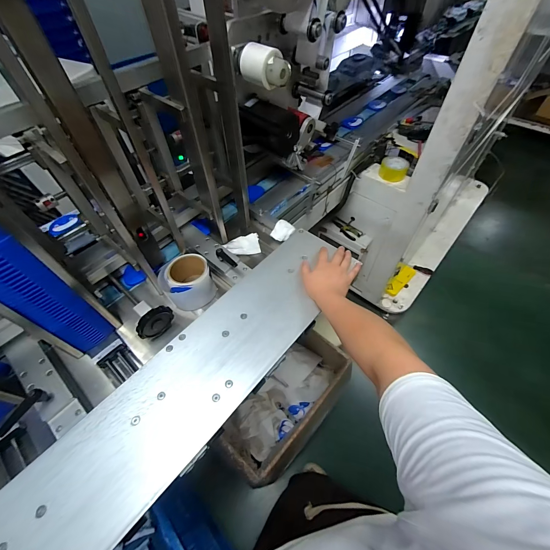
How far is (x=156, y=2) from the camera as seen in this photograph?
0.36 metres

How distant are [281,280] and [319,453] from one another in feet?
3.04

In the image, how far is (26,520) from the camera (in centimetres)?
37.8

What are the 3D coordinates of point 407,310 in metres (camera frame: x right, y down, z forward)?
(0.711, 0.191, 1.487)

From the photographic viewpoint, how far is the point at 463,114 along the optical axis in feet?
2.44

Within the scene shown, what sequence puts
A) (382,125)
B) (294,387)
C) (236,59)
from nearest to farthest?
1. (236,59)
2. (382,125)
3. (294,387)

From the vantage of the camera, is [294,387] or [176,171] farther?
[294,387]

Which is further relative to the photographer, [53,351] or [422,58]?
[422,58]

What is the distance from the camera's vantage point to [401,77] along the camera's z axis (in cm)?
131.3

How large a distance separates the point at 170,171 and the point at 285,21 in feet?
1.49

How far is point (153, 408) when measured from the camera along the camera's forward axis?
0.46 meters

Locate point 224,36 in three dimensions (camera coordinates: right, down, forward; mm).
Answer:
(-81, -379, 439)

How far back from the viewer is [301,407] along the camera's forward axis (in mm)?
1100

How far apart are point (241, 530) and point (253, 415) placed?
0.40m

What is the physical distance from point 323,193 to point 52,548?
3.191ft

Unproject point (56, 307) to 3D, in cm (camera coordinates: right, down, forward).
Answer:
(-36.4, 5.3, 45.9)

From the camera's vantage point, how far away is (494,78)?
659mm

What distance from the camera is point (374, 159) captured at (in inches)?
42.87

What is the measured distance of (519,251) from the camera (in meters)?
1.78

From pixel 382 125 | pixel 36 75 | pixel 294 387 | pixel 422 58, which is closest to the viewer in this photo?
pixel 36 75

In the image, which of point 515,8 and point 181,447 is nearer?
point 181,447

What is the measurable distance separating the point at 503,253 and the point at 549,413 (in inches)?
39.04

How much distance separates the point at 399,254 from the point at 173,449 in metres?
1.09
